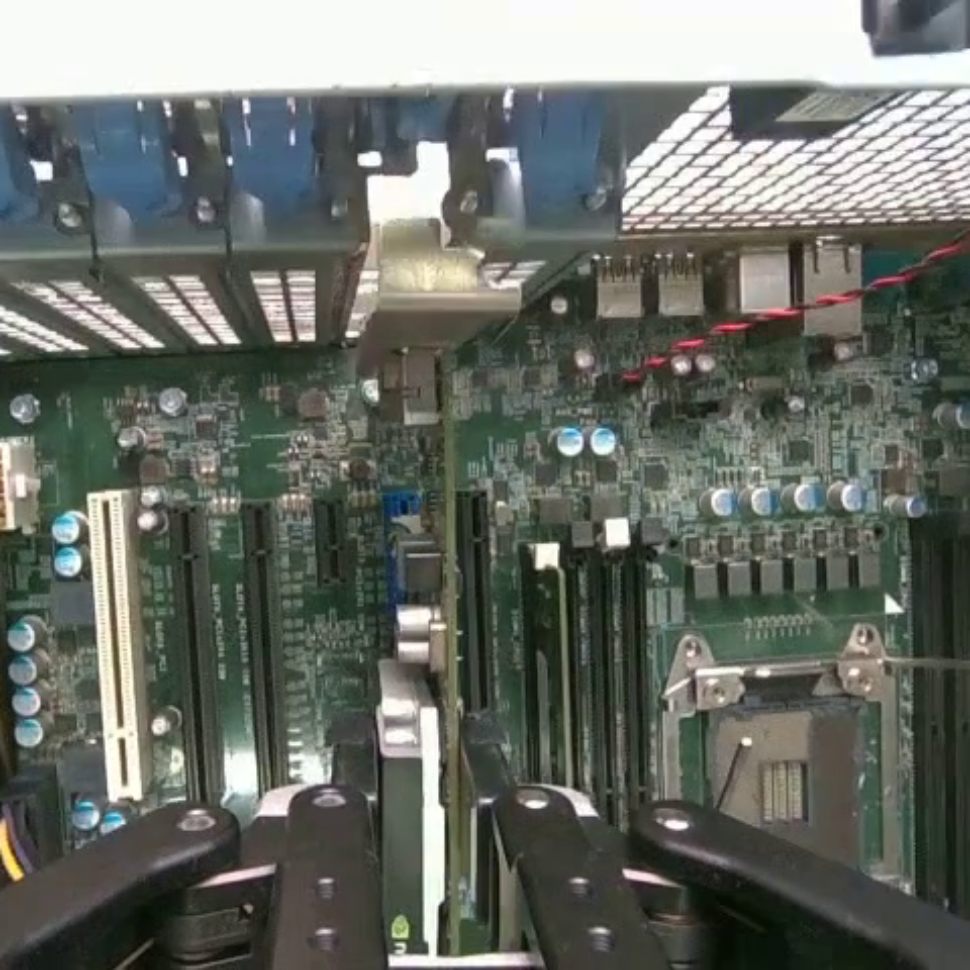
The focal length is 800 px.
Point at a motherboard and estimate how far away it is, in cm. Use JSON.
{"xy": [673, 536], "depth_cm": 24.3}
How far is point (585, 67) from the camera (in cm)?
8.4
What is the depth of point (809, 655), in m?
0.25
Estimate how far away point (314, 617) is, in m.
0.24
